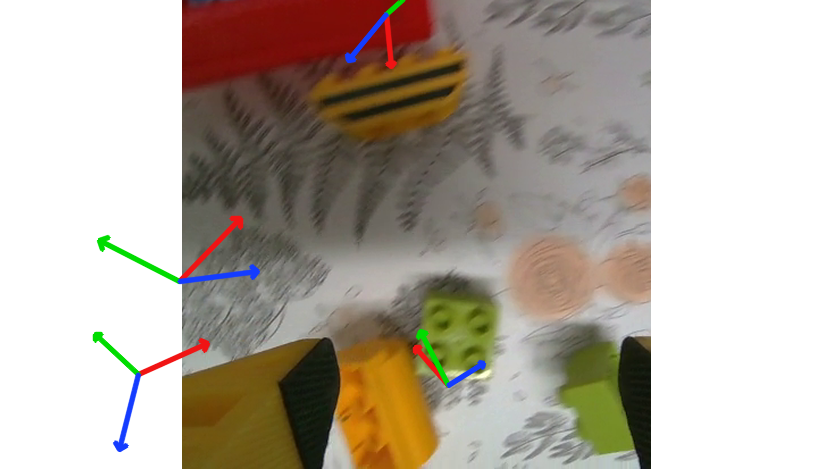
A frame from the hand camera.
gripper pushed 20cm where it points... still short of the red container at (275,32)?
No.
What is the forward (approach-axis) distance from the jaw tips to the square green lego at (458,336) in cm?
~7.0cm.
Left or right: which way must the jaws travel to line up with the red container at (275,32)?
Left.
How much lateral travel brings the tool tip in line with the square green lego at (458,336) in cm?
Left by 0.7cm.
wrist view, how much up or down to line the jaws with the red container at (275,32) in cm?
Up by 5.6cm.
